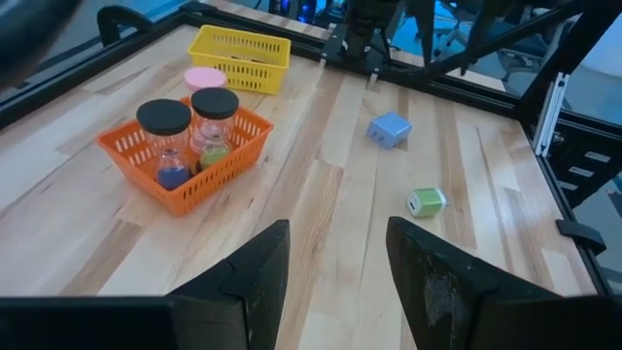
- If you spun the picture half a turn, which of the little green plug seen at column 427, row 200 or the small blue block seen at column 389, row 128 would sit higher in the frame?
- the little green plug
- Imagine arms parked at each side of the frame. Which arm, left or right, would need to stretch more to reach the little green plug seen at column 427, row 200?
- left
